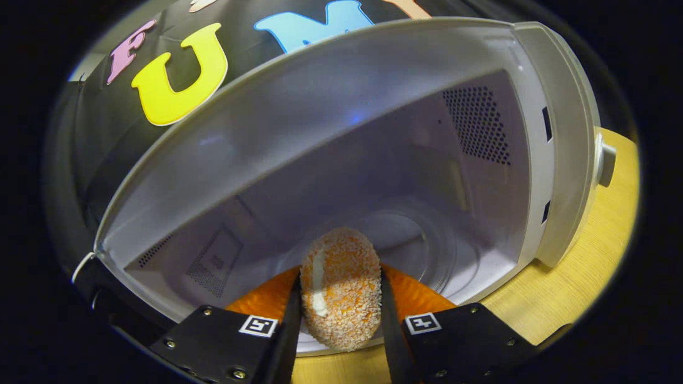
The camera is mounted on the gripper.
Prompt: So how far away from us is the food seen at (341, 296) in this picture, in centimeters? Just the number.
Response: 9.7

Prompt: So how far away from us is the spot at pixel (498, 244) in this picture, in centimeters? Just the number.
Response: 13.0

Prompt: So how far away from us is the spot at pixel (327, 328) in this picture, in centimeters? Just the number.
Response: 8.7

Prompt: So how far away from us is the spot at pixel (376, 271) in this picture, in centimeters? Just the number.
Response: 11.2

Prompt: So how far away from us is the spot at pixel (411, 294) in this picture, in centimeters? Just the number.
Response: 9.2

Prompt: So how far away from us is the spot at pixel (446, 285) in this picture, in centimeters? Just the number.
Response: 13.6

